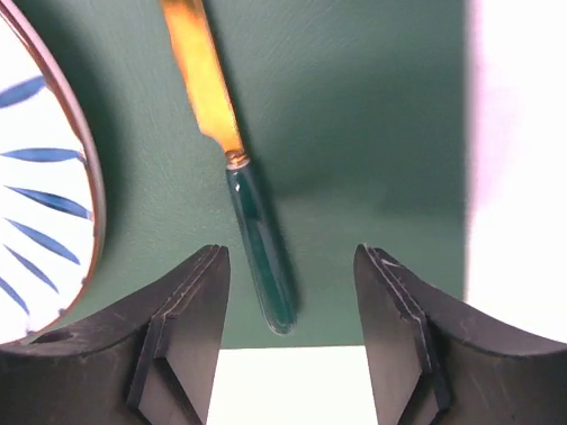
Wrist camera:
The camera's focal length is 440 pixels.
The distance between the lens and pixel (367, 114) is 14.8 cm.
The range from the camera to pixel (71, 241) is 17.8 cm.
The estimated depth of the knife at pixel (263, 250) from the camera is 17.6 cm.
